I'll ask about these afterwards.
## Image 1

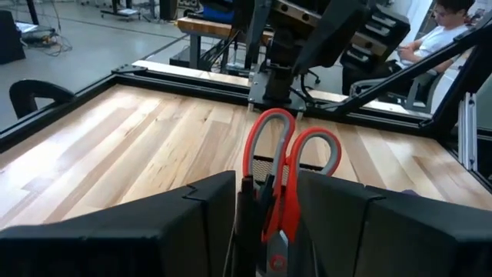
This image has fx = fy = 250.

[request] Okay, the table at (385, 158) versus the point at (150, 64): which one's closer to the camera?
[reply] The table at (385, 158) is closest.
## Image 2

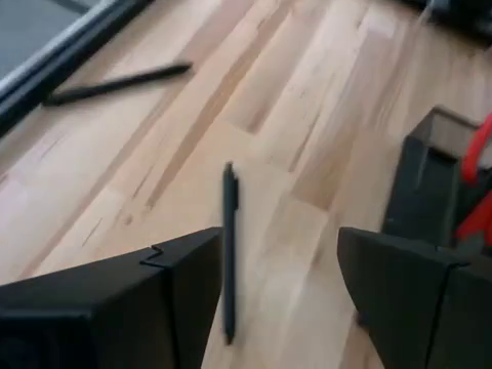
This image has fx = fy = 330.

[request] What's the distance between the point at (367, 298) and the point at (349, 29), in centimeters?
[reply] The distance is about 41.9 centimetres.
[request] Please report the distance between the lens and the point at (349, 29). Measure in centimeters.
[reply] Estimated at 42.3 centimetres.
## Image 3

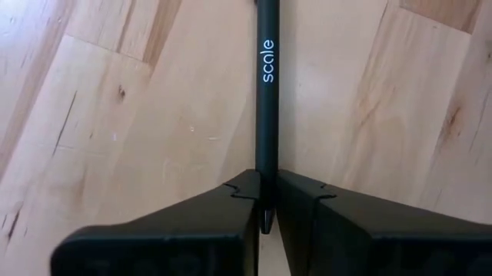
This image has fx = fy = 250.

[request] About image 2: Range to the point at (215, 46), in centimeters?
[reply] Roughly 36.9 centimetres.
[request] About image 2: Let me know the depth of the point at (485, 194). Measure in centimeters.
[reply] Maybe 20.0 centimetres.
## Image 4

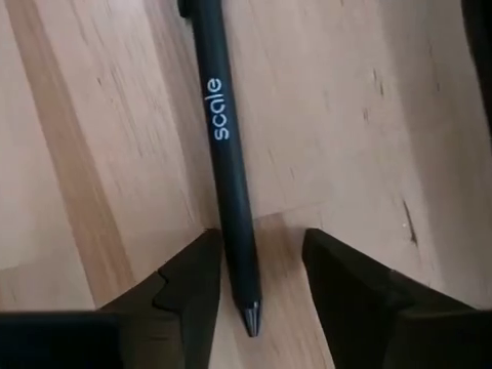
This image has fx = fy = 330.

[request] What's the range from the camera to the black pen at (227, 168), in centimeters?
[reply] Its depth is about 8.6 centimetres.
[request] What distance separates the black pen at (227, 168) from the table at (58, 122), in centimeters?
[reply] About 4.8 centimetres.
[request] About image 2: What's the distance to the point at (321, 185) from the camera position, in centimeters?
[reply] 30.2 centimetres, roughly.
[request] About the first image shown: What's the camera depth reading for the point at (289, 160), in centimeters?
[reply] Its depth is about 19.2 centimetres.
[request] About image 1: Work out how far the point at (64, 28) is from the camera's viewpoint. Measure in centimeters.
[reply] It's roughly 396.3 centimetres from the lens.
